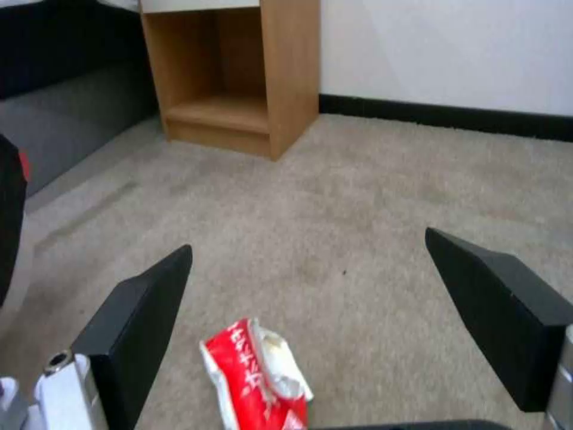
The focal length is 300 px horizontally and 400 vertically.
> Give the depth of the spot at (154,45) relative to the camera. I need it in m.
0.825
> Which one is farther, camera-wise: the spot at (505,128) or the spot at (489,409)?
spot at (505,128)
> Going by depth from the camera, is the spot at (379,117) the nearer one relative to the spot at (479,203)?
No.
